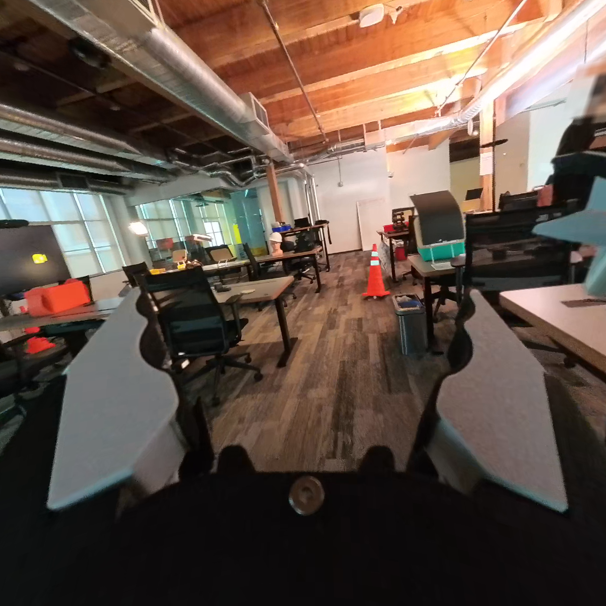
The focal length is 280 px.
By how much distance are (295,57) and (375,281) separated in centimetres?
344.5

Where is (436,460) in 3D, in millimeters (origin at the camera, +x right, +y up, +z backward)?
(34, -40, -70)

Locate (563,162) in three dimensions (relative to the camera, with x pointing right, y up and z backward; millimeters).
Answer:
(234, 125, -247)

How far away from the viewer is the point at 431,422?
69 mm

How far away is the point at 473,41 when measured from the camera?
378.1 cm

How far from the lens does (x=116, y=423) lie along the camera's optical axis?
0.218 ft

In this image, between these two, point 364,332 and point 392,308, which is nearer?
point 364,332

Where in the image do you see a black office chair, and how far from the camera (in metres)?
[192,316], 2.051 metres

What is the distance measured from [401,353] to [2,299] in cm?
567.0

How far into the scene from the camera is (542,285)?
150.4cm

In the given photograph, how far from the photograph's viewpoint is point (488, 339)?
9.0cm

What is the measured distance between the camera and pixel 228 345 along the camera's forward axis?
204.3cm

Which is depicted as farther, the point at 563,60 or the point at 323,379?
the point at 563,60

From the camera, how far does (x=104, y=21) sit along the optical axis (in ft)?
6.015

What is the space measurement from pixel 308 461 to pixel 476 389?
1.560 m

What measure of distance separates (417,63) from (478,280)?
5.174 metres

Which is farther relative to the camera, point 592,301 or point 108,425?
point 592,301

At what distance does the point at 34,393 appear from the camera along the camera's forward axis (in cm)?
286.9
